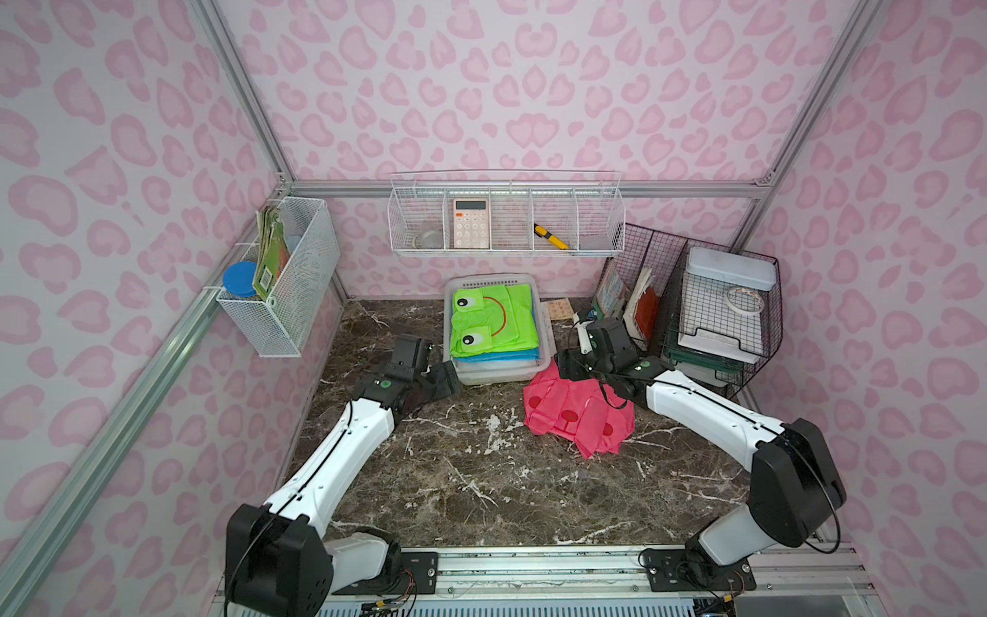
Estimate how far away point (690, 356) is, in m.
0.946
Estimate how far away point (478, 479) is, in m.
0.870
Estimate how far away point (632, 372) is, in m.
0.634
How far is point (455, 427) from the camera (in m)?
0.951
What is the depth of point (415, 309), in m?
1.210
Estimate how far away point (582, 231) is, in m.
1.050
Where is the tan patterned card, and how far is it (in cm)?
(559, 309), 119.1 cm
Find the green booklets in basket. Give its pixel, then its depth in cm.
(274, 249), 74.3 cm
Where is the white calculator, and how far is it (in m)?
(471, 227), 0.959 m
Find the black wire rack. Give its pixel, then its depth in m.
(715, 309), 0.914 m
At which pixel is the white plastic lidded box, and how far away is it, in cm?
(716, 317), 89.8 cm
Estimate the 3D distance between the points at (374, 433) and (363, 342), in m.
0.661
